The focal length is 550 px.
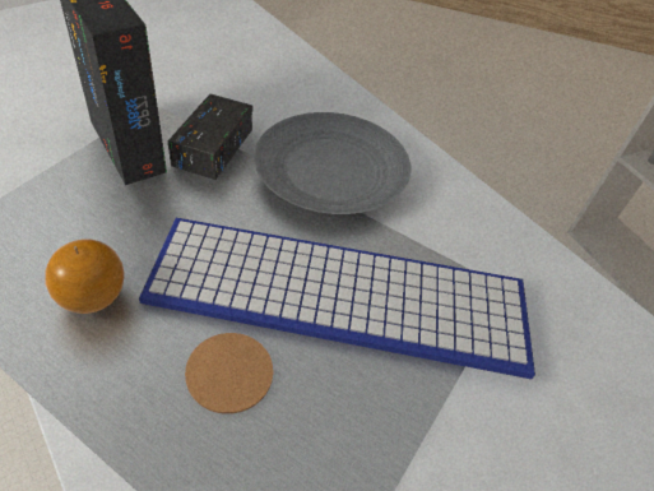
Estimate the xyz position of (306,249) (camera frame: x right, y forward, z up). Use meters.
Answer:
(-0.026, 0.670, -0.005)

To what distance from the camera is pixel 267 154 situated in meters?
0.781

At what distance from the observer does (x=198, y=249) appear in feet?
2.139

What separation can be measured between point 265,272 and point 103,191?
264 millimetres

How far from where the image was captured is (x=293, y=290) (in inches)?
24.70

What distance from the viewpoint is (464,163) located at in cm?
201.8

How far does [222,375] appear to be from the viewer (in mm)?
560

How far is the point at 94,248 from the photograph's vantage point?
56.5 centimetres

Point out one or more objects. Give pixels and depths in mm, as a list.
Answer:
- box (114, 73): 613 mm
- coaster (228, 373): 563 mm
- keyboard (344, 296): 629 mm

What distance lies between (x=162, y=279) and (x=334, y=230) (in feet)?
0.756

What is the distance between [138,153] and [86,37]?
157 millimetres

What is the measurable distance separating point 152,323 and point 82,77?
37.7 cm

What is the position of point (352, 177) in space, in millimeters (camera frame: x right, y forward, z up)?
(35, 785, 96)

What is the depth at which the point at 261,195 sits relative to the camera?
74.8 centimetres

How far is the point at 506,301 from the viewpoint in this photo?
0.650 metres
